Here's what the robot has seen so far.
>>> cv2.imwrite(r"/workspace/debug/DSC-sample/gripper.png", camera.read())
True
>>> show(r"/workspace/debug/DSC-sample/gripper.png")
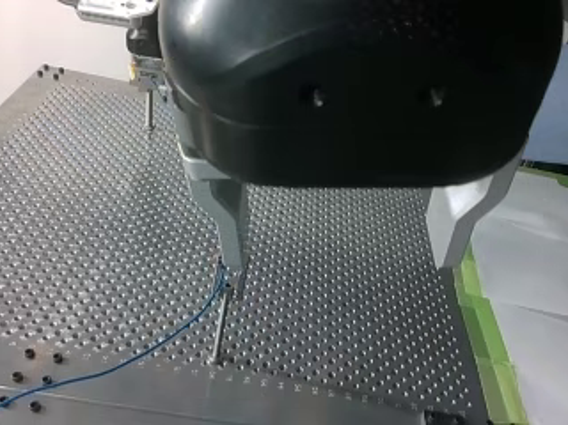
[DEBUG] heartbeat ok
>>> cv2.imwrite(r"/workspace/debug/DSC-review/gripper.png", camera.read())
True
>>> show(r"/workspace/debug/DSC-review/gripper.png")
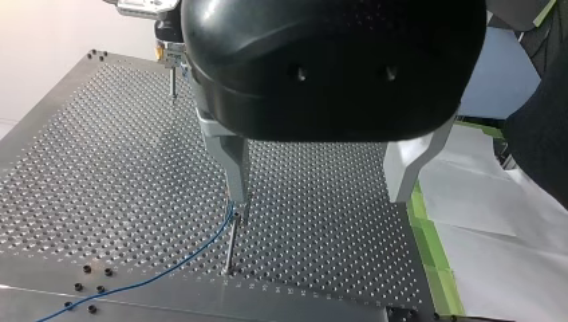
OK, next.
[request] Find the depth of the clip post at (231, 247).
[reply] 59.9 cm
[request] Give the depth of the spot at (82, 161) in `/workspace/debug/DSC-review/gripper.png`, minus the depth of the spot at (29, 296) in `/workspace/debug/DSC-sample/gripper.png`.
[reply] 9.8 cm
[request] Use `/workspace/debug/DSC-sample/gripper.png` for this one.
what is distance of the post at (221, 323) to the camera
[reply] 59.7 cm
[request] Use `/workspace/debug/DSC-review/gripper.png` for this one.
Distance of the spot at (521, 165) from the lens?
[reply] 101.3 cm
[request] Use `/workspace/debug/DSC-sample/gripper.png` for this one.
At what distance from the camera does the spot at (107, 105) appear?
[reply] 103.7 cm
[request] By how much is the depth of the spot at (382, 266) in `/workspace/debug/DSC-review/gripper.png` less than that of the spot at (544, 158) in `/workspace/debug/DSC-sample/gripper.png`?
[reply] 47.5 cm
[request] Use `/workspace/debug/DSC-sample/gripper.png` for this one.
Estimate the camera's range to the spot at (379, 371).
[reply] 65.8 cm
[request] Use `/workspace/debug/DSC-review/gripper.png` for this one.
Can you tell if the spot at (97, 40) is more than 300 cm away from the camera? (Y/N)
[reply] N
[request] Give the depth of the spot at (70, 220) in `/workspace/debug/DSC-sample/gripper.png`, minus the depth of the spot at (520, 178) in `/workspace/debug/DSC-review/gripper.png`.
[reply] -23.2 cm
